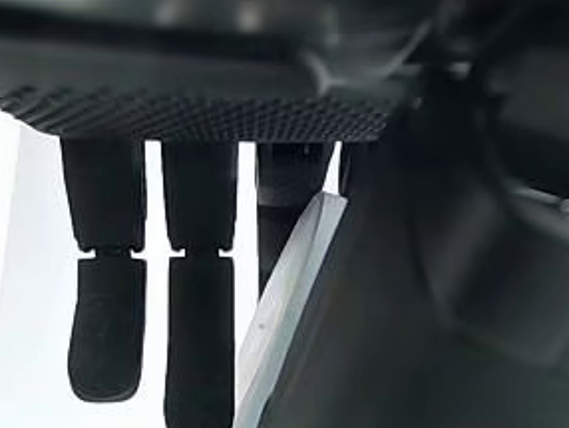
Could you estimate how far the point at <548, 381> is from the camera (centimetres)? 5.1
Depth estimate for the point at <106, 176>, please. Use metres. 0.127
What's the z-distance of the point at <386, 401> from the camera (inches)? 2.1
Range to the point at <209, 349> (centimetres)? 13.0
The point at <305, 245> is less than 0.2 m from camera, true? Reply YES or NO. YES
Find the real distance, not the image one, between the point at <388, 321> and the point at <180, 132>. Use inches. 1.5
